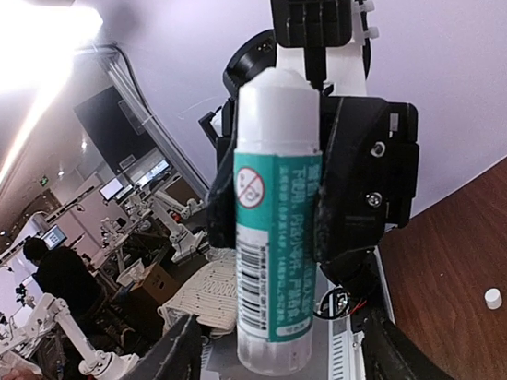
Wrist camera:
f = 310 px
<question>Suppose the camera were aimed squarely at the glue stick at pixel (277, 156). Which way, left or right, should it pan to center the white cap at pixel (492, 297)?
Options: left | right</question>
<answer>right</answer>
<question>Which direction, right or left, is a sideways-moving arm going if it passes over the glue stick at pixel (277, 156) before the white cap at pixel (492, 297)?
Options: right | left</question>
<answer>right</answer>
<question>In a top-to-bottom list of what's in the photo, would the white cap at pixel (492, 297) be placed after the glue stick at pixel (277, 156)?
Options: no | yes</question>
<answer>yes</answer>
<question>Which of the white cap at pixel (492, 297) or the glue stick at pixel (277, 156) would a ball rolled straight from the camera at constant speed take longer to hit, if aimed at each in turn?
Options: the white cap | the glue stick</question>
<answer>the white cap</answer>
